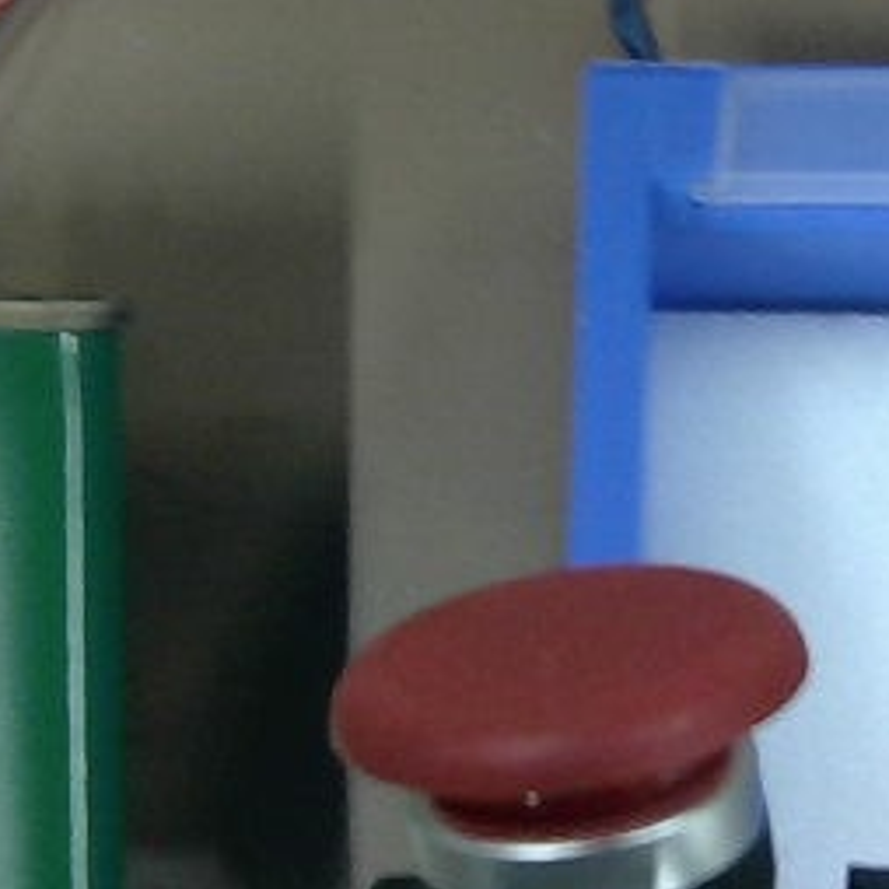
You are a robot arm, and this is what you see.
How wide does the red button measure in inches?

1.6

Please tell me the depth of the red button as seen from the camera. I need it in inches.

5.5

